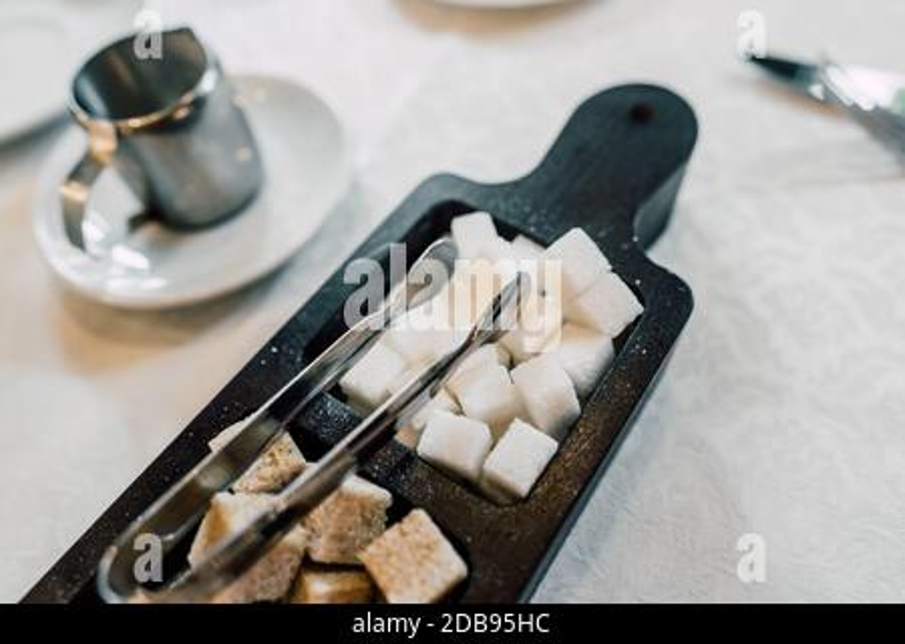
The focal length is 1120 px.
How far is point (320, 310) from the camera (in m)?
0.295
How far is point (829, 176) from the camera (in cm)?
35.4
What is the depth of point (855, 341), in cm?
31.2
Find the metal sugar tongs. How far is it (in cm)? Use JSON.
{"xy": [270, 427], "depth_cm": 26.3}
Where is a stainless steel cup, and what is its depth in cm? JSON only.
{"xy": [161, 133], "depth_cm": 31.5}
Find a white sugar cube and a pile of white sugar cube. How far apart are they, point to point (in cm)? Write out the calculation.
White sugar cube: pixel (548, 395), depth: about 26.8 cm
Pile of white sugar cube: pixel (513, 369), depth: about 28.3 cm
Offset in the image plane: about 0.9 cm
Depth offset = 28.3 - 26.8 = 1.5 cm
Straight-line distance = sqrt(offset in the image plane^2 + depth offset^2) = sqrt(0.9^2 + 1.5^2) = 1.7 cm
